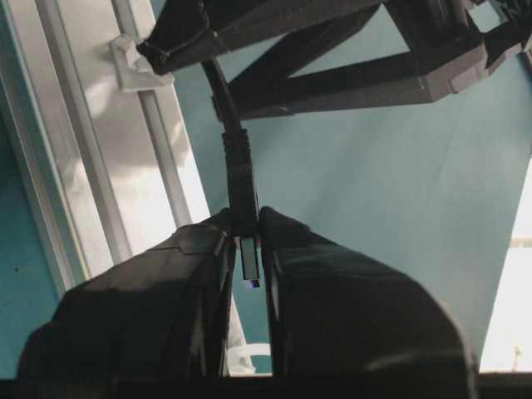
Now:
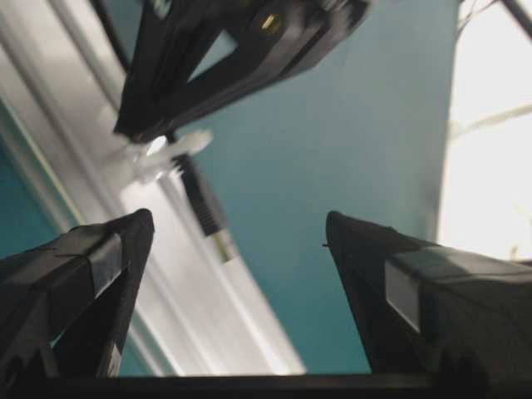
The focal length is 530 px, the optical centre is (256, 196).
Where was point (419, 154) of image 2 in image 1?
[464, 334]
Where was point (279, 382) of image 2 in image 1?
on the gripper
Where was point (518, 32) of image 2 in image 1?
out of view
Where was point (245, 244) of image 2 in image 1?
out of view
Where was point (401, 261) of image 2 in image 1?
on the gripper
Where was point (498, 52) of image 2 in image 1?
out of view
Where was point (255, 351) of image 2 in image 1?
out of view
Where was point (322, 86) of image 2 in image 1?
[389, 255]
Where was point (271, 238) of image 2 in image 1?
out of view
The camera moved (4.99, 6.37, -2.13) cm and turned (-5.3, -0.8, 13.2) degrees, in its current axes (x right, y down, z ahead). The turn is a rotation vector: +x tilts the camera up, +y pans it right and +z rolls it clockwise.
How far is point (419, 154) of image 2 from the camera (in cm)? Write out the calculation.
Match in image 1: (464, 334)
Lens distortion: small
Without the rotation = (464, 334) rotated by (5.3, 0.8, -13.2) degrees = (490, 233)
Disparity in y = 233 − 154 = 79 px
Pixels from centre = 233 − 196 = 37 px
Depth = (focal length × move down − pixels from centre × move ahead) ÷ disparity = (530 × 6.37 − 37 × (-2.13)) ÷ 79 = (3376.1 − (-78.81)) ÷ 79 = 3454.91 ÷ 79 = 43.7 cm
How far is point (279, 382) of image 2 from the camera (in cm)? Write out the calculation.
Match in image 1: it moves with the camera, so can't triangulate
Estimated depth ≈ 7.4 cm
